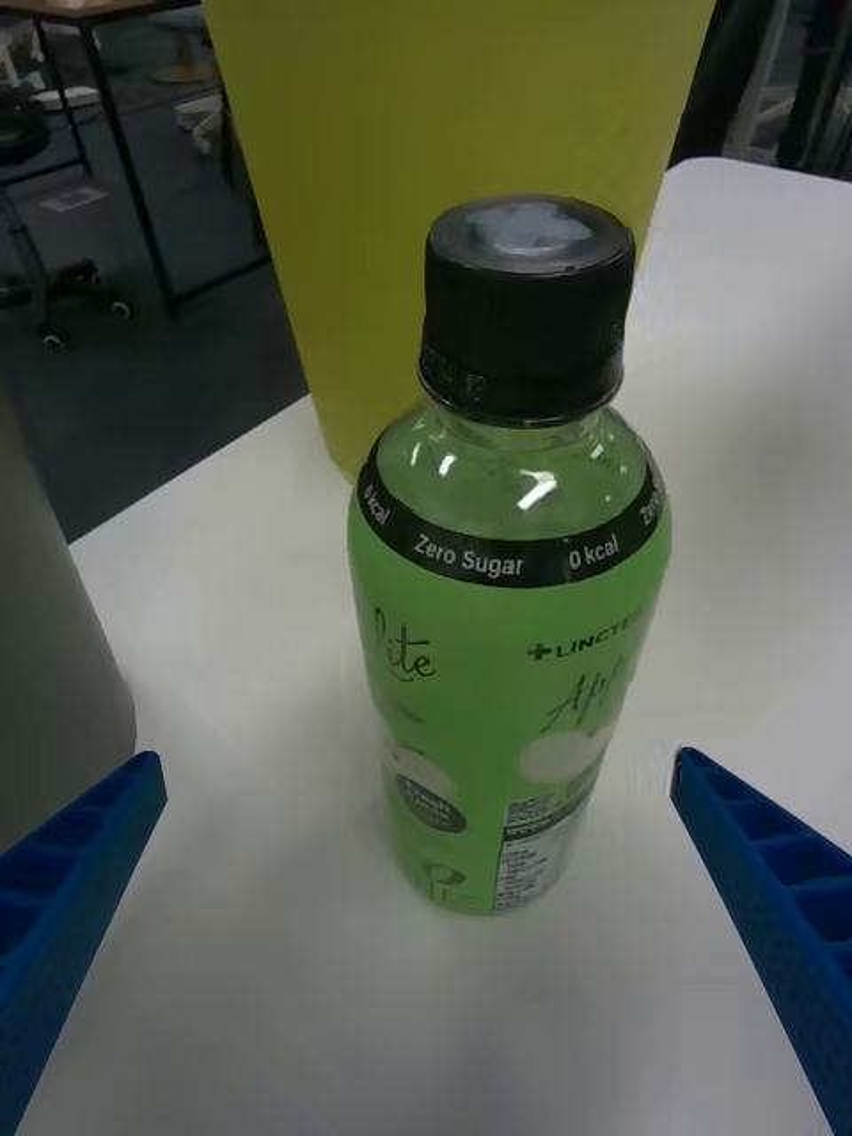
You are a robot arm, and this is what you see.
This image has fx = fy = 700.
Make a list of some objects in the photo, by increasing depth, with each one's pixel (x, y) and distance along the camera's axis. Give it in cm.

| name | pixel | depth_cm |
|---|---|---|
| green plastic bottle | [510, 533] | 11.0 |
| yellow container | [359, 123] | 22.7 |

